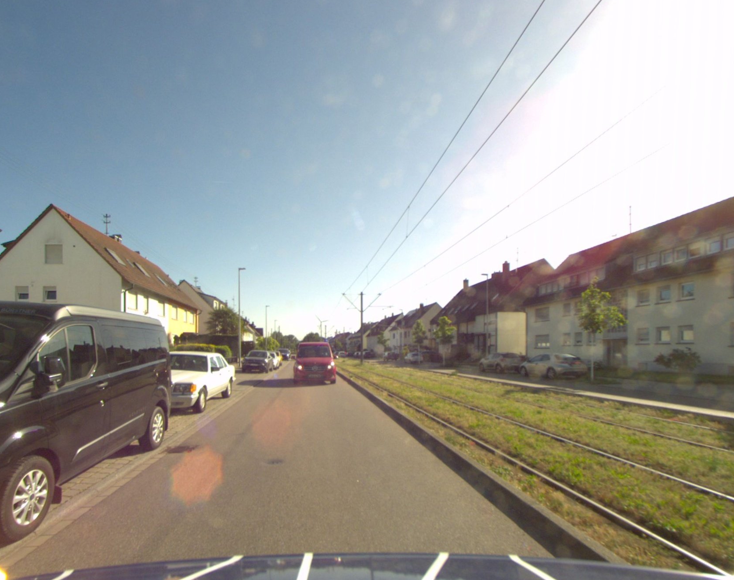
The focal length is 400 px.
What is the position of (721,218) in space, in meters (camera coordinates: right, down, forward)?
(21.98, -4.12, 30.18)

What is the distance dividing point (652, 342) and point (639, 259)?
19.9ft

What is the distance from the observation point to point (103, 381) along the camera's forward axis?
13.3 ft

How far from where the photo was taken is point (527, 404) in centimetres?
1283

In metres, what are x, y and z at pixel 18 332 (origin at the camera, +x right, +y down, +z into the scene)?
(-3.27, 0.38, 3.28)

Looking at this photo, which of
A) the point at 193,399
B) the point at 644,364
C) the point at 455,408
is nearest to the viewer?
the point at 193,399

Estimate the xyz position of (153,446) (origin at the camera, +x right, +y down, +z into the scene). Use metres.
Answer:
(-3.27, 2.36, 5.40)

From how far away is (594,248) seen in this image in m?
43.2

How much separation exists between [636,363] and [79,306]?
125 ft

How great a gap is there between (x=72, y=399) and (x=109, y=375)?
2.50 ft

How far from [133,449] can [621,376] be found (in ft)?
85.9

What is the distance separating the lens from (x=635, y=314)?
103 feet

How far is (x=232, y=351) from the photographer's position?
1255 inches

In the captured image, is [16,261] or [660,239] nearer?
[16,261]

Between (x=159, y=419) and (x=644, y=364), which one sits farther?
(x=644, y=364)

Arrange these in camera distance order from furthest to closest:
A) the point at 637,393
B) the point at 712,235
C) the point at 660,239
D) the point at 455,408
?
1. the point at 660,239
2. the point at 712,235
3. the point at 637,393
4. the point at 455,408

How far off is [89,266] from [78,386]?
25.1 meters

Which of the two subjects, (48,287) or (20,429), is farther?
(48,287)

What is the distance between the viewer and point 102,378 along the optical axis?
13.5 ft

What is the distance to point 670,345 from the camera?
28208 millimetres

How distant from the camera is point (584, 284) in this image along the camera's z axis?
123 feet

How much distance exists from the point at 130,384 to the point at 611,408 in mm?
12148

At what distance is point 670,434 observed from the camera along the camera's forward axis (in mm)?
8549
